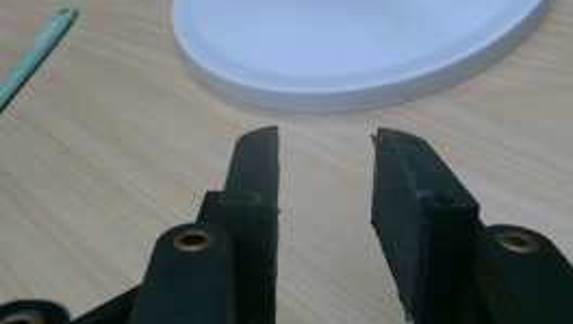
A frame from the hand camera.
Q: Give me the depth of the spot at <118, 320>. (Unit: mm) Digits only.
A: 69
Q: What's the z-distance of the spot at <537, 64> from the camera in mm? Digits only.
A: 195
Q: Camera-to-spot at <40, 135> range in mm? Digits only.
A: 248
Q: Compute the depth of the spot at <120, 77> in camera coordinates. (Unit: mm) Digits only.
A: 262
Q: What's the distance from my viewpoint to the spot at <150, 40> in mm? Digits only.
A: 278
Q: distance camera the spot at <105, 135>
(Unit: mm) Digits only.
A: 235
